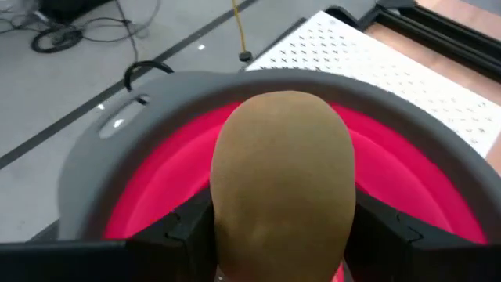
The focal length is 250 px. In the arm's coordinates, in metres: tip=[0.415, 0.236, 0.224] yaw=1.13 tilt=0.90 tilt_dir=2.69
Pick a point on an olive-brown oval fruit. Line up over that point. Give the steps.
Olive-brown oval fruit: at (282, 176)
Where the gripper would land: (276, 187)
Offset right in the image: about -0.002 m
Offset up in the image: about -0.011 m, after correcting for the viewing angle (in raw pixels, the point is above the landing spot)
Image right, in the arm's axes = (cos(yaw), sin(yaw)) = (cos(1.13), sin(1.13)) = (0.427, 0.904)
Image up, in the arm's axes = (-sin(yaw), cos(yaw)) = (-0.904, 0.427)
Move = offset right * image right + offset up * image up = -0.002 * (0.427, 0.904) + (-0.011) * (-0.904, 0.427) = (0.009, -0.007) m
Target = tip + move = (0.415, 0.236) + (0.009, -0.007) = (0.424, 0.229) m
Distance to move = sqrt(0.009^2 + (-0.007)^2) = 0.011 m
Lined up before the move (within 0.02 m)? 0.011 < 0.02, so yes
